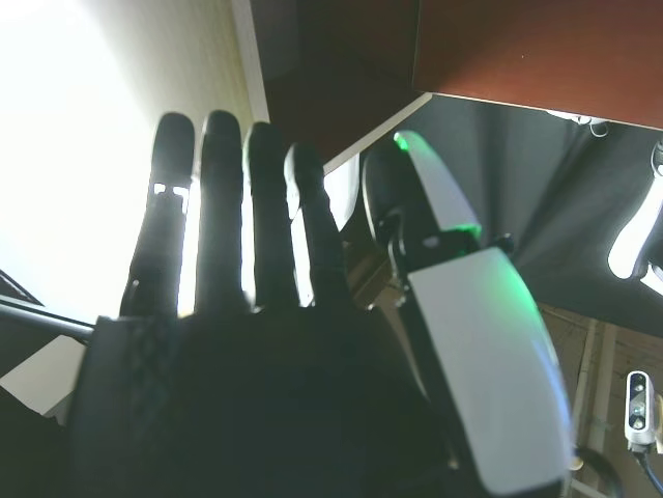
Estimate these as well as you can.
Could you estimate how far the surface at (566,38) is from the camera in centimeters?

25 cm.

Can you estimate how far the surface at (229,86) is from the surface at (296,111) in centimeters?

Approximately 11 cm.

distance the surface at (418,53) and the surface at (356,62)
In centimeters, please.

I'd say 6 cm.

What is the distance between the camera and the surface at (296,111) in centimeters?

Roughly 28 cm from the viewpoint.

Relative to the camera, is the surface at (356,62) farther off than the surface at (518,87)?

yes

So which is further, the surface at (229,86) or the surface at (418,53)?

The surface at (418,53) is further.

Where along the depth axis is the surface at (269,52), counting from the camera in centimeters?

32 cm from the camera.

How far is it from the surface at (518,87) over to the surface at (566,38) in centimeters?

5 cm

